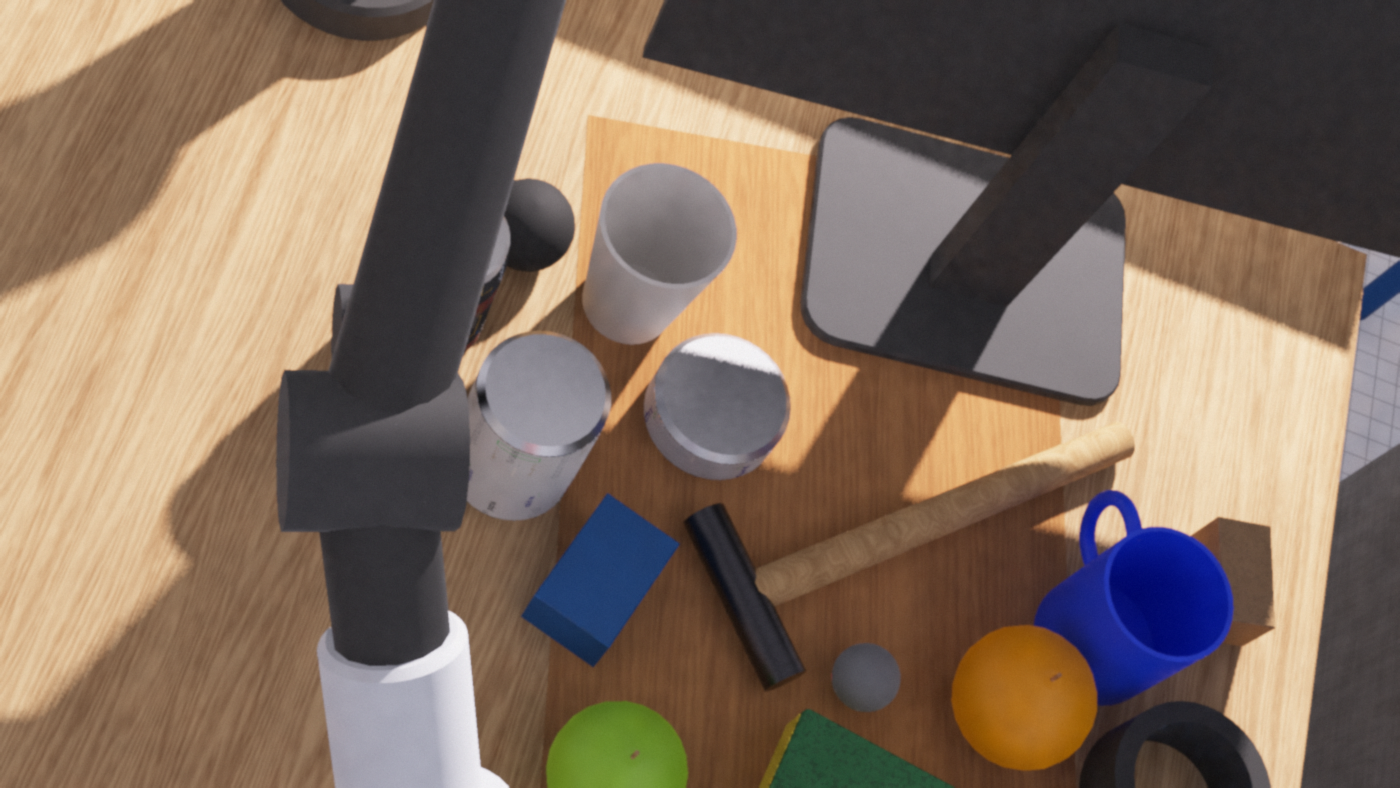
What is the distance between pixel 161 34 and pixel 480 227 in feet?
2.18

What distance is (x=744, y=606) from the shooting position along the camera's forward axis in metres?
1.14

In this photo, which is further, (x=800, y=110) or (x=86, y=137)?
(x=800, y=110)

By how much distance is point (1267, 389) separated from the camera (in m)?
1.33

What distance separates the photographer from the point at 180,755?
3.440 ft

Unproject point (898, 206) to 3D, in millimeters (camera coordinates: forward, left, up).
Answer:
(1300, -130, 123)

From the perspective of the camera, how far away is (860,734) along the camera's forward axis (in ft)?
3.79

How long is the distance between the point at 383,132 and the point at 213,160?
106mm

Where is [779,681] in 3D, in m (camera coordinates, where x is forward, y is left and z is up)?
(1.130, -0.045, -0.164)

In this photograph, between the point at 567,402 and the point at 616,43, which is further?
the point at 616,43

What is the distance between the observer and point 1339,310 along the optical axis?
1.38 meters

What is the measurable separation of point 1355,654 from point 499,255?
0.84m

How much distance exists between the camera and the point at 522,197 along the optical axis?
3.855ft

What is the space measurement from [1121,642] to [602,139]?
453mm

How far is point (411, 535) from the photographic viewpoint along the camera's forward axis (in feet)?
2.11

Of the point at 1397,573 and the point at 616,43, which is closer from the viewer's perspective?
the point at 616,43

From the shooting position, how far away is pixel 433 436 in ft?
2.06
